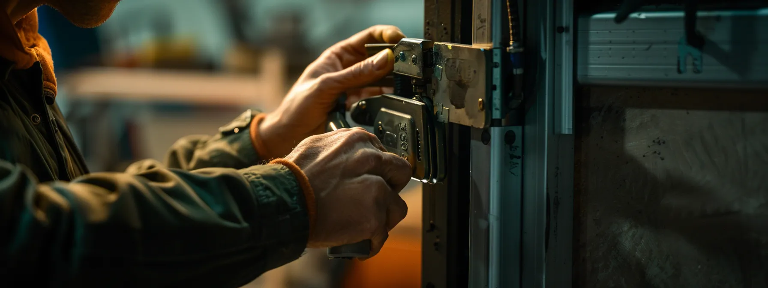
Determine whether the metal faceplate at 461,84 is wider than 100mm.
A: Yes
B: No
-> B
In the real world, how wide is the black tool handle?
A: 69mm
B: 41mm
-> B
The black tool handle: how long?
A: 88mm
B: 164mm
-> B
